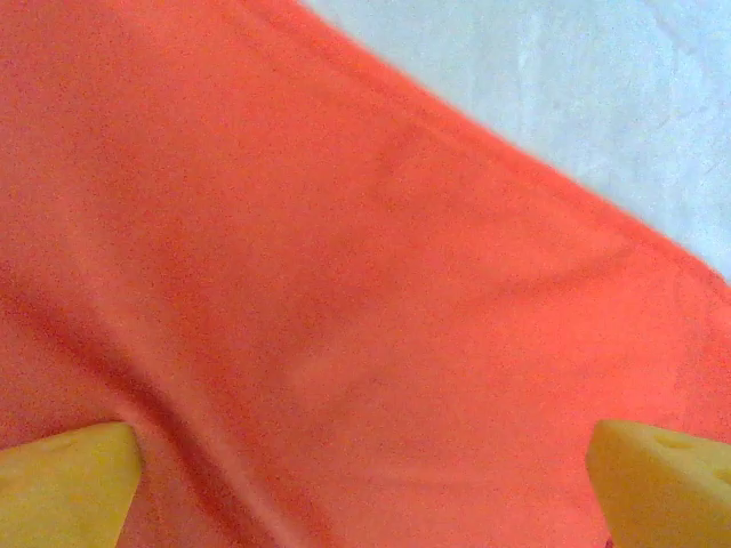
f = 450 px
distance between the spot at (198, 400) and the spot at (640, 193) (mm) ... 149
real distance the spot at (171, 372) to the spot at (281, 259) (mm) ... 34
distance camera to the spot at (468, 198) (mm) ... 122
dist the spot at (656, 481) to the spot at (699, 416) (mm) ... 132
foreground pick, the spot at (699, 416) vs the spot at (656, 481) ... spot at (656, 481)
